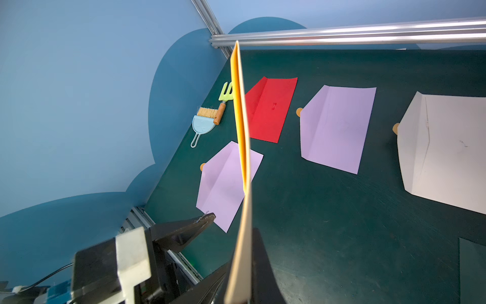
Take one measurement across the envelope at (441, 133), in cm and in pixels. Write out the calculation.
Physical span ≈ 21.8 cm
Edges: (441, 95), (441, 202)
Span in pixels = 202 - 95 = 107 px
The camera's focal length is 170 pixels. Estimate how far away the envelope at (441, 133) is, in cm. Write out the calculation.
Distance = focal length * physical span / span in pixels = 170 * 21.8 / 107 = 34.6 cm
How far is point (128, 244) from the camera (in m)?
0.136
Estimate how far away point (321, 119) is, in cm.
46.5
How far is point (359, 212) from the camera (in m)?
0.355
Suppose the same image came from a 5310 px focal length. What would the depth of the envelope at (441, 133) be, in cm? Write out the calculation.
Distance = focal length * physical span / span in pixels = 5310 * 21.8 / 107 = 1081.9 cm
